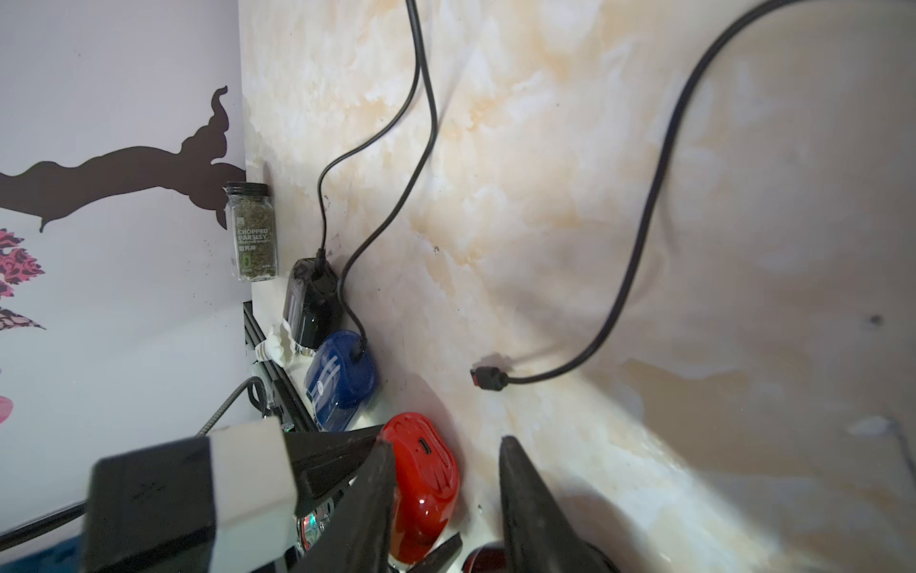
To place the red shaver at the parsley jar, the robot would have to move it horizontally to the left in the image.
The correct sideways move for the gripper to avoid the plug is to the left.
the depth move for the parsley jar to reach the plug, relative to the camera, is closer
